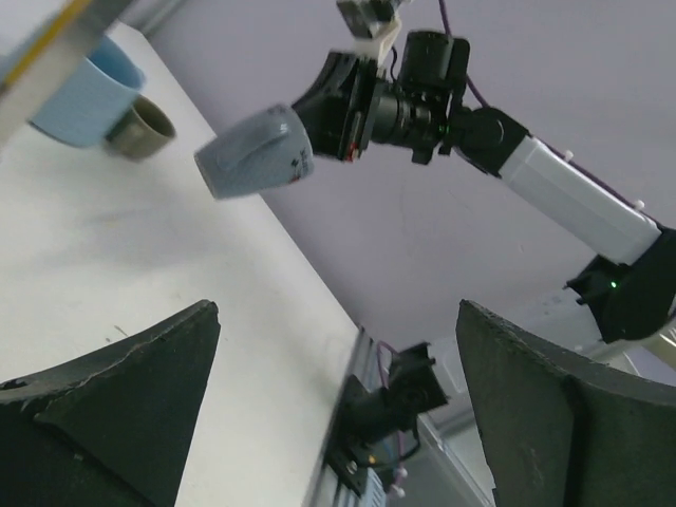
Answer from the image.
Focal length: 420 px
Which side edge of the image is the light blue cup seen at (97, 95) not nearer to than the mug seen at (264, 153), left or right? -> right
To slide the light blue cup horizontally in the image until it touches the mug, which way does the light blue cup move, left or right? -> right
